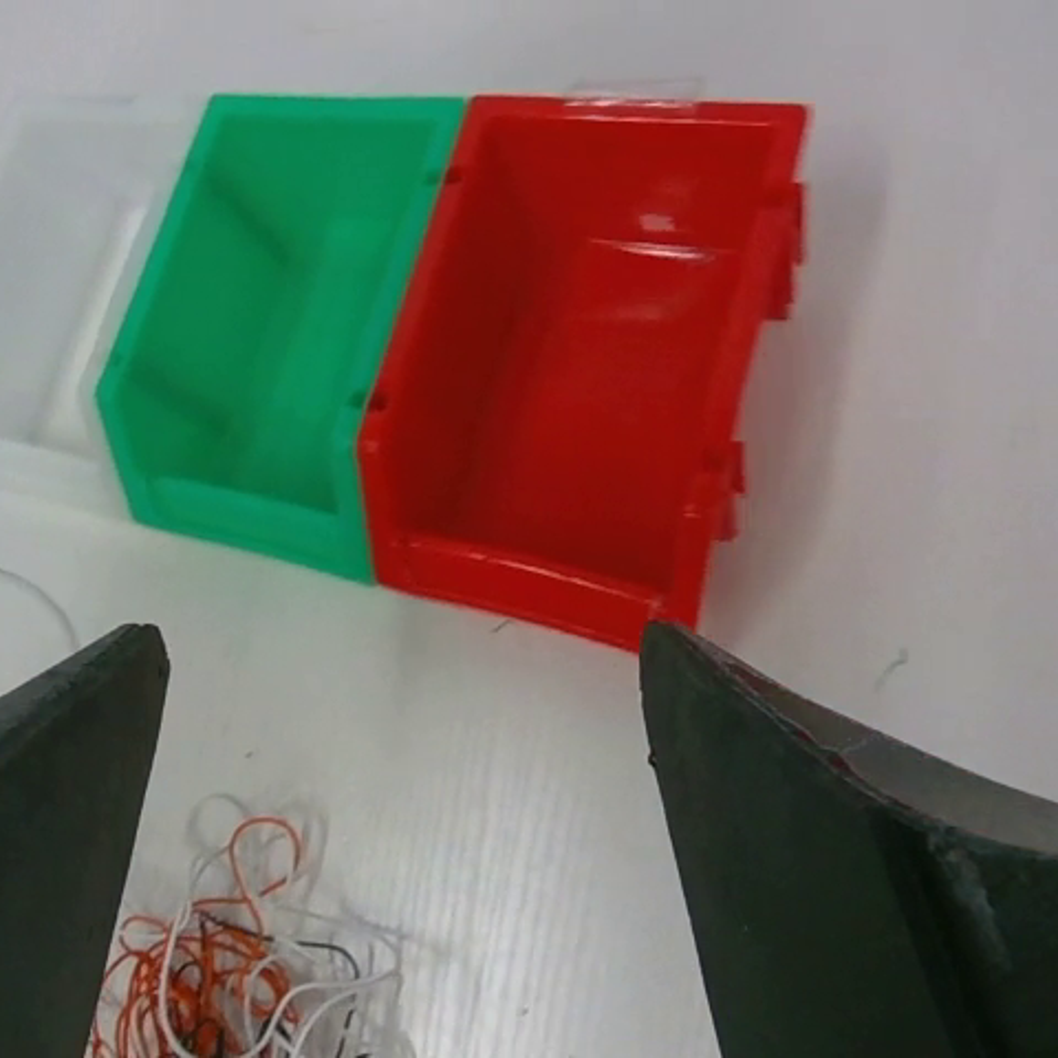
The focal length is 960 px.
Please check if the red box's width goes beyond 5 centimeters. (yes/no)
Yes

